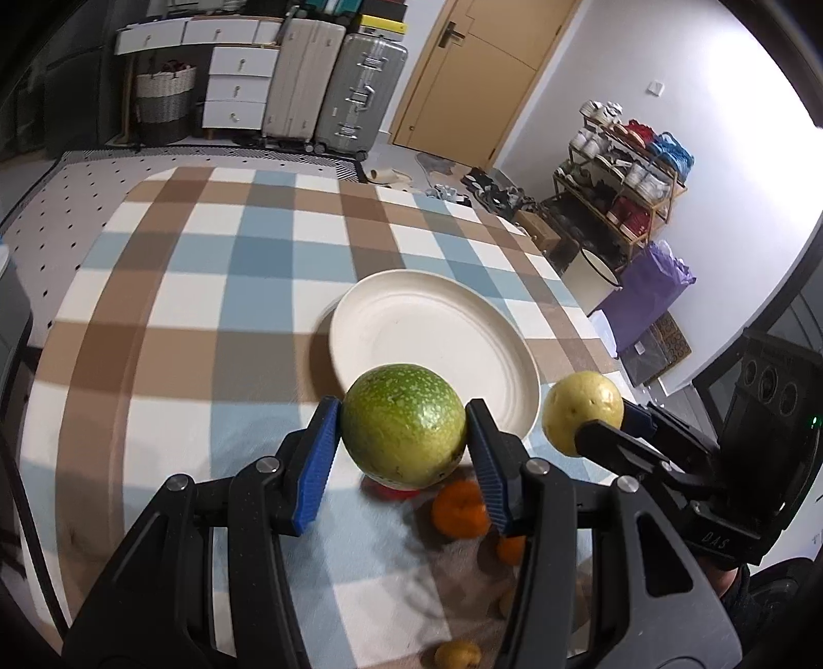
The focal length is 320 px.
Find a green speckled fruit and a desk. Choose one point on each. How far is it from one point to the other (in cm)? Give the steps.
Green speckled fruit: pixel (404, 426), depth ≈ 10.1 cm
Desk: pixel (216, 288), depth ≈ 24.9 cm
Offset across the image ≈ 17.9 cm
Depth offset = 24.9 - 10.1 = 14.8 cm
Distance = √(offset across the image² + depth offset²) = √(17.9² + 14.8²) = 23.2 cm
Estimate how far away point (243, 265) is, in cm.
27.8
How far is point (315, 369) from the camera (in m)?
0.239
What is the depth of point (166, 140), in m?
1.151
